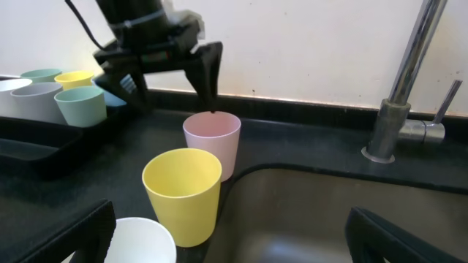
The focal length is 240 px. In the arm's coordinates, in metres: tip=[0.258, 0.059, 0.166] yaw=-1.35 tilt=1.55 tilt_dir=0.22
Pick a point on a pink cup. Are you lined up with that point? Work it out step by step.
Pink cup: at (212, 142)
Spot straight below the gripper: below the picture
Offset right in the picture ~ -0.030 m
Offset up in the picture ~ 0.179 m
Picture right, in the arm's axes = (cos(yaw), sin(yaw)) = (cos(-1.35), sin(-1.35)) = (0.219, -0.976)
Picture up, in the arm's axes = (-sin(yaw), cos(yaw)) = (0.976, 0.219)
Move = offset right * picture right + offset up * picture up = -0.030 * (0.219, -0.976) + 0.179 * (0.976, 0.219) = (0.168, 0.068) m
New position = tip + move = (0.258, 0.059) + (0.168, 0.068) = (0.426, 0.127) m
Length of the move = sqrt(0.168**2 + 0.068**2) = 0.181 m
Lined up (within 0.02 m)? 0.181 >= 0.02, so no
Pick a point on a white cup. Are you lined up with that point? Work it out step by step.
White cup: at (139, 241)
Spot straight below the gripper: below the picture
Offset right in the picture ~ -0.072 m
Offset up in the picture ~ 0.042 m
Picture right, in the arm's axes = (cos(yaw), sin(yaw)) = (cos(-1.35), sin(-1.35)) = (0.219, -0.976)
Picture up, in the arm's axes = (-sin(yaw), cos(yaw)) = (0.976, 0.219)
Move = offset right * picture right + offset up * picture up = -0.072 * (0.219, -0.976) + 0.042 * (0.976, 0.219) = (0.025, 0.079) m
New position = tip + move = (0.258, 0.059) + (0.025, 0.079) = (0.283, 0.138) m
Length of the move = sqrt(0.025**2 + 0.079**2) = 0.083 m
Lined up (within 0.02 m)? 0.083 >= 0.02, so no
